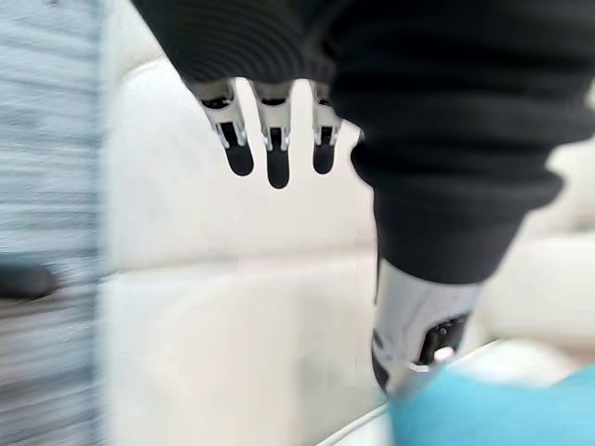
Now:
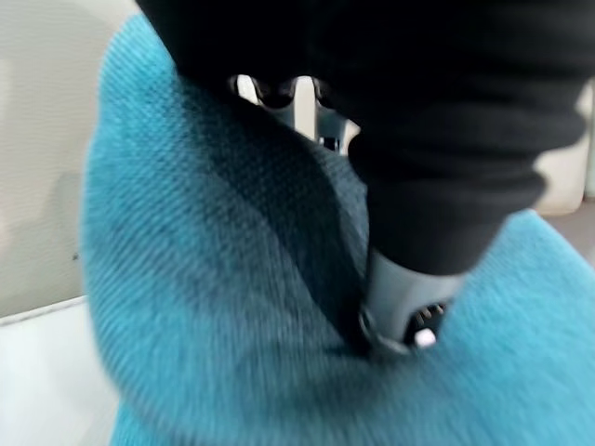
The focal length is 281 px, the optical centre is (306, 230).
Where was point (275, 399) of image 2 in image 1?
out of view
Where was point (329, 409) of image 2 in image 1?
out of view
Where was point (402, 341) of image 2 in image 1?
on the gripper
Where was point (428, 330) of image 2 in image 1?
on the gripper
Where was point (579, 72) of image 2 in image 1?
on the gripper
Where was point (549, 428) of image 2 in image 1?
out of view
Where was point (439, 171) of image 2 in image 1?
on the gripper
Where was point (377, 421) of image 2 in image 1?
out of view
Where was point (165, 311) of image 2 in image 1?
out of view
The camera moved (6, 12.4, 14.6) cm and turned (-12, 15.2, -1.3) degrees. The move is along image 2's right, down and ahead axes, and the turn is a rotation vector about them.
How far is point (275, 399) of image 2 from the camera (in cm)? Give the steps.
In image 1: out of view, so can't triangulate
Estimated depth ≈ 7.6 cm
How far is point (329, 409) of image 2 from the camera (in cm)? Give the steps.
In image 1: out of view, so can't triangulate
Estimated depth ≈ 7.5 cm
